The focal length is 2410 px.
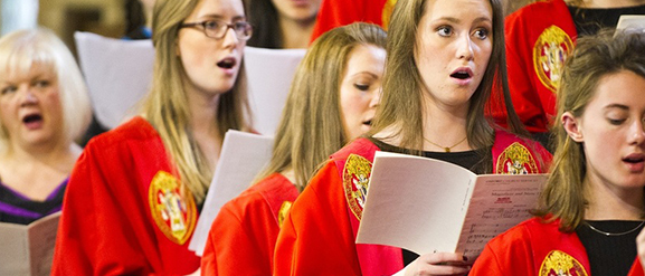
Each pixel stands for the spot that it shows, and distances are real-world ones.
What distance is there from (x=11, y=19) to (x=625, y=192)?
57.1ft

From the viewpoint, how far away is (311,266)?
5.84 m

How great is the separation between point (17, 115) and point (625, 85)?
473 centimetres

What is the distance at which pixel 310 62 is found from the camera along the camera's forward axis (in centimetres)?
710

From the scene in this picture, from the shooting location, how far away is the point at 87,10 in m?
19.2

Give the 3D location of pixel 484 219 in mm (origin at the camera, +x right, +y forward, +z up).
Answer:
(363, 5397, -183)

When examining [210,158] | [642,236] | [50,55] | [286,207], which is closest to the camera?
[642,236]

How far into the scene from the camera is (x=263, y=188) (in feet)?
22.8

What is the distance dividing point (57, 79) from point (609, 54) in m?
4.64

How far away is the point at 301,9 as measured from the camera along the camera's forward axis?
9.49m

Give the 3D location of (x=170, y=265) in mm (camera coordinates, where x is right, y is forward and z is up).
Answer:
(-488, 7734, -409)

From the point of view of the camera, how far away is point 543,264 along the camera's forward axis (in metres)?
5.30

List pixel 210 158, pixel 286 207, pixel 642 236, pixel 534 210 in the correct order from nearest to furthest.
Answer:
pixel 642 236 < pixel 534 210 < pixel 286 207 < pixel 210 158

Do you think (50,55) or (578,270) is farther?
(50,55)

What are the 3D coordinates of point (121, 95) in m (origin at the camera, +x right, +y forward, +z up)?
(-0.80, 9.55, 0.17)

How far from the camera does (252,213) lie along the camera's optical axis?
6.88 m

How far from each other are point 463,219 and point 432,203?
106 millimetres

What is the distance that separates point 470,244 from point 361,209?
55 centimetres

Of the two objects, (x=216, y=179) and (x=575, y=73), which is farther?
(x=216, y=179)

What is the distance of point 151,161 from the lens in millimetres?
7880

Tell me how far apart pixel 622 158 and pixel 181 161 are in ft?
9.37

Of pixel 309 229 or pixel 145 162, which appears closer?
pixel 309 229

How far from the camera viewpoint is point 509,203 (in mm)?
5421
